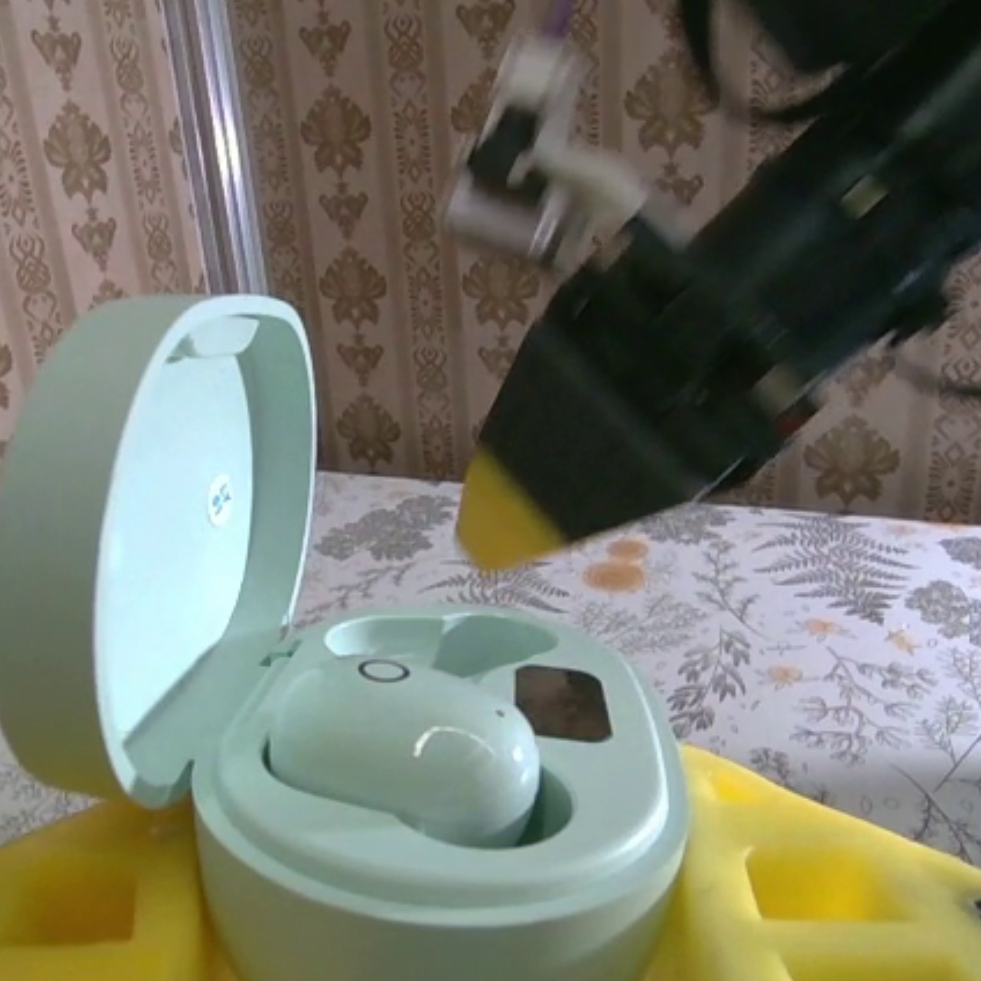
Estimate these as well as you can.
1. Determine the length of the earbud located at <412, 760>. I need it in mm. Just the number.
21
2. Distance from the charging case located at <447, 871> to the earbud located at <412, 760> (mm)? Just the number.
9
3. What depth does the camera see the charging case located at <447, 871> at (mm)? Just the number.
57
